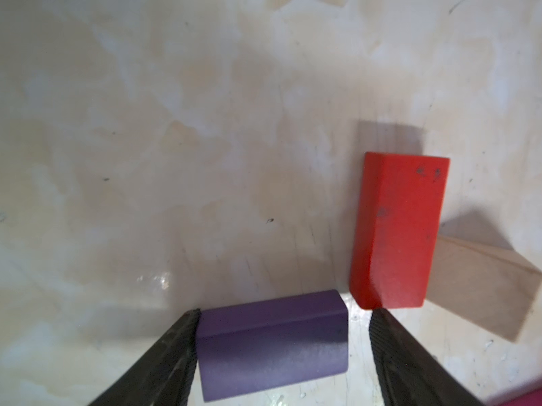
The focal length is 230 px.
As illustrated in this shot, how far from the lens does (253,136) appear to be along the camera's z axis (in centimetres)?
8.6

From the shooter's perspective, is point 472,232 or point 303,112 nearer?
point 303,112

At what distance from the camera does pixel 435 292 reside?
0.102 meters

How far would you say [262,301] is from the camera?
0.330ft

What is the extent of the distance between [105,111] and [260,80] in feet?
0.177

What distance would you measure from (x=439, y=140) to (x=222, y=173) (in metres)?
0.093

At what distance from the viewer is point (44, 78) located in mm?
76

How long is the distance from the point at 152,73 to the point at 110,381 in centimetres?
11.8

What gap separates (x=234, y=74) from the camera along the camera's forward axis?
8.1 cm

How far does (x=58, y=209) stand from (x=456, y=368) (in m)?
0.203

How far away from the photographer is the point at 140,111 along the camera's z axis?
0.081 metres

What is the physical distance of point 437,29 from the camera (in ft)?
0.274

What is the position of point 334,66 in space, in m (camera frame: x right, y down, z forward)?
(0.024, -0.048, 0.083)

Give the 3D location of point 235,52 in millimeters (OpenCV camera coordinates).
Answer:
(-12, -50, 79)

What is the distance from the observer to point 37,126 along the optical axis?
0.079 metres

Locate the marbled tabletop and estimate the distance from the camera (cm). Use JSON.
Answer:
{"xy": [131, 158], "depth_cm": 8.4}

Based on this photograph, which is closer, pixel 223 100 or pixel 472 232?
pixel 223 100
